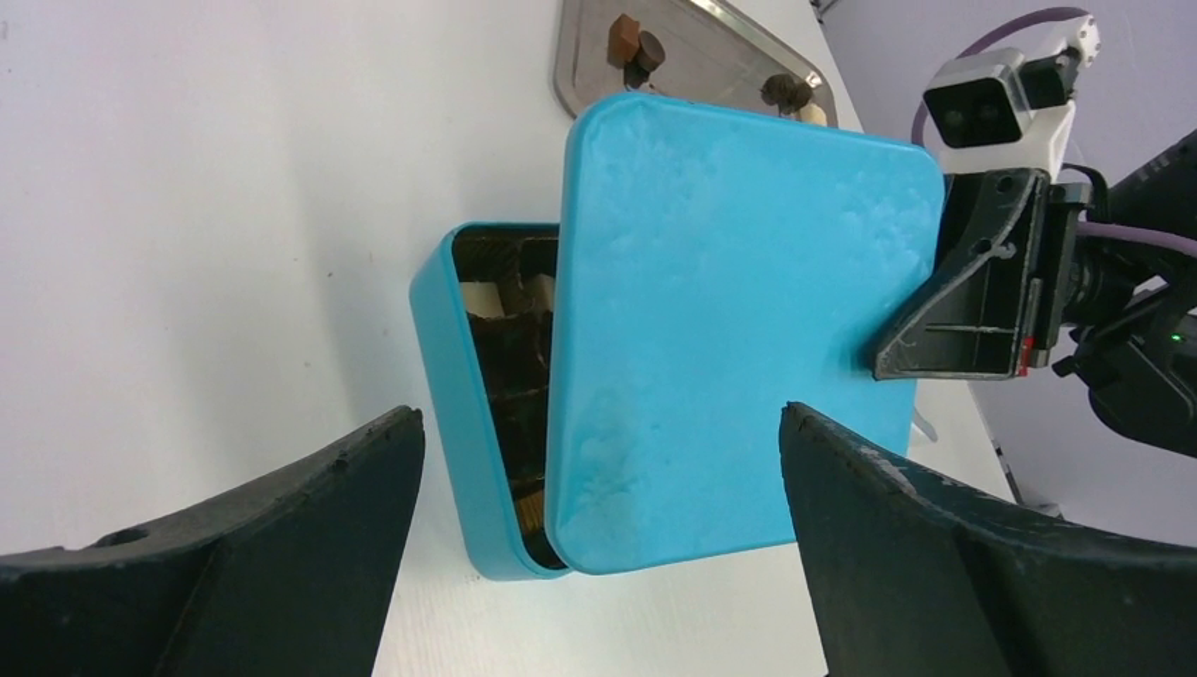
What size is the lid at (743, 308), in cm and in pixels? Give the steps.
Physical span ≈ 17.7 cm
Edges: (725, 552), (759, 115)
Span in pixels = √((759 − 725)² + (552 − 115)²) = 438 px
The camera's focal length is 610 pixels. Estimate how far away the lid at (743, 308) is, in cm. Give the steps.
Depth = focal length × physical span ÷ span in pixels = 610 × 17.7 ÷ 438 = 24.7 cm
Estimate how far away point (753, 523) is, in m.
0.26
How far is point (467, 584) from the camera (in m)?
0.31
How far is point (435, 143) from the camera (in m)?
0.39
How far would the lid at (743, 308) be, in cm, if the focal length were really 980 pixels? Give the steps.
Depth = focal length × physical span ÷ span in pixels = 980 × 17.7 ÷ 438 = 39.6 cm
